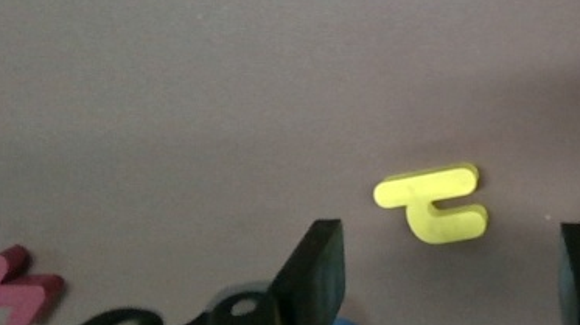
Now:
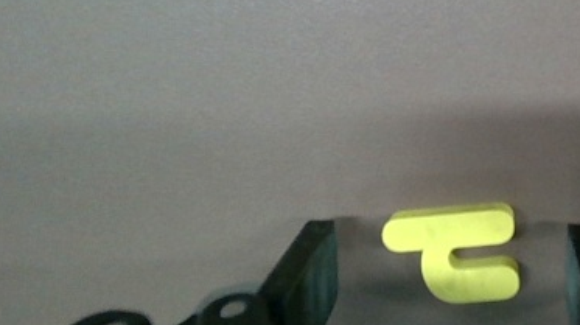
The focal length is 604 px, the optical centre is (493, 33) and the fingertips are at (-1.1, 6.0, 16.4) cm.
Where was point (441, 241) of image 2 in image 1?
[420, 197]
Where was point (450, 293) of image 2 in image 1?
[431, 236]
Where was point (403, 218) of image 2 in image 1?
[390, 181]
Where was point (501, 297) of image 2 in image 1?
[472, 236]
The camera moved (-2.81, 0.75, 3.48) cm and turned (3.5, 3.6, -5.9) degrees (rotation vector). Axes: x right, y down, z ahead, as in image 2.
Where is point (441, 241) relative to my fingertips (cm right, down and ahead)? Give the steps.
Same point in image 1: (420, 197)
Lens distortion: small
Without the rotation = (420, 197) rotated by (-3.5, -3.6, 5.9) degrees = (361, 229)
Shift in x = 361 - 441 = -80 px
Pixels from centre = 361 - 493 = -132 px
Depth = (focal length × move right - pixels from centre × move ahead) / shift = (604 × (-2.81) - (-132) × 3.48) / (-80) = (-1697.24 - (-459.36)) / (-80) = -1237.88 / (-80) = 15.5 cm
Right of the camera = (x - centre x) × depth / focal length = (441 - 493) × 15.5 / 604 = -1.3 cm
Down from the camera = (y - centre y) × depth / focal length = (241 - 33) × 15.5 / 604 = 5.3 cm
Offset = (right, down, depth) - fingertips = (-1.3, 5.3, 15.5) - (-1.1, 6.0, 16.4) = (-0.2, -0.7, -0.9) cm
Would the fingertips close on that exact spot? yes
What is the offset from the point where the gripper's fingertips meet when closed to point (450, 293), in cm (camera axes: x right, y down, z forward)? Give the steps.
Same point in image 1: (431, 236)
Lens distortion: small
Without the rotation = (431, 236) rotated by (-3.5, -3.6, 5.9) degrees = (367, 270)
Shift in x = 367 - 450 = -83 px
Pixels from centre = 367 - 493 = -126 px
Depth = (focal length × move right - pixels from centre × move ahead) / shift = (604 × (-2.81) - (-126) × 3.48) / (-83) = (-1697.24 - (-438.48)) / (-83) = -1258.76 / (-83) = 15.2 cm
Right of the camera = (x - centre x) × depth / focal length = (450 - 493) × 15.2 / 604 = -1.1 cm
Down from the camera = (y - centre y) × depth / focal length = (293 - 33) × 15.2 / 604 = 6.5 cm
Offset = (right, down, depth) - fingertips = (-1.1, 6.5, 15.2) - (-1.1, 6.0, 16.4) = (0.0, 0.5, -1.2) cm
Would the fingertips close on that exact spot? yes
